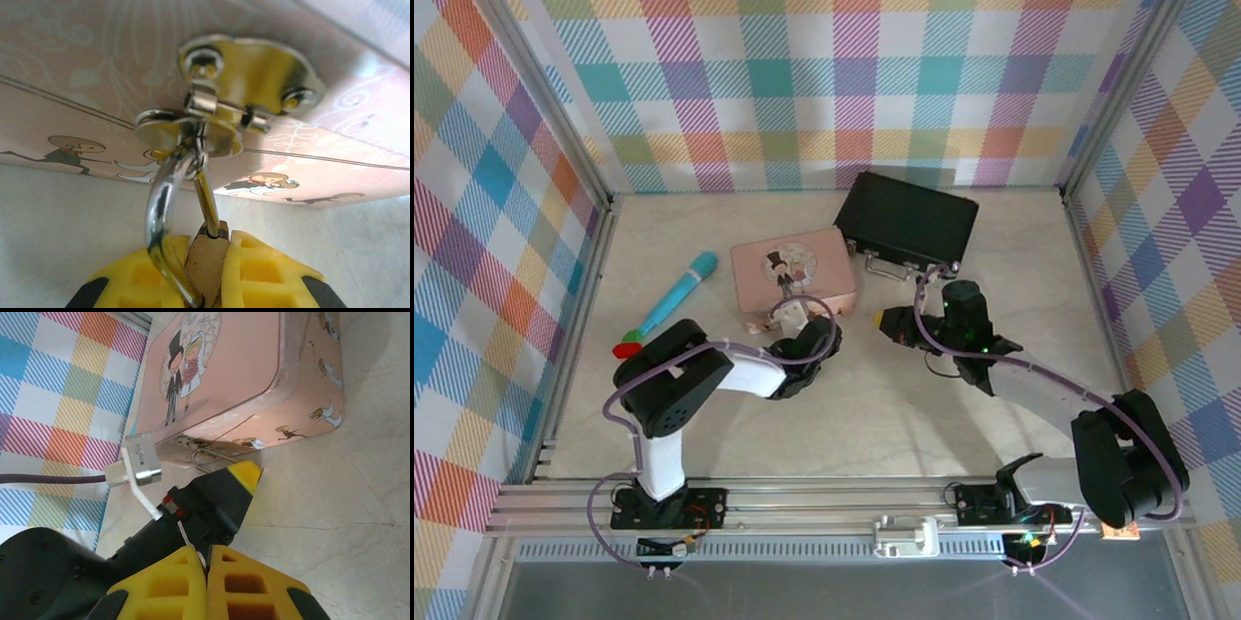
> Please give distance of the spot at pixel 130,385 from the key near 185,536. In mm, please. Leave out the unit.
681
> How far from the camera would you say the key near 185,536 is? In mm, please. Leave out the unit.
187
> For the spot at pixel 25,393 and the spot at pixel 130,385, which is farther from the camera?
spot at pixel 130,385
> Estimate the distance from the camera to the spot at pixel 85,544. In mm, please. Leave out the unit.
717
> What is the true 3D distance from the spot at pixel 85,544 to the spot at pixel 177,609? In mm, please. Leave out the unit.
760
> What is the distance between the camera and the spot at pixel 177,609? In mm, please. Leave out the unit.
58
> Work out how far the spot at pixel 41,402 is from the camera's viewpoint. In mm, please. Leave out the unit.
636
> The spot at pixel 148,489 is how far from the camera? In mm, please. Leave out the unit.
479
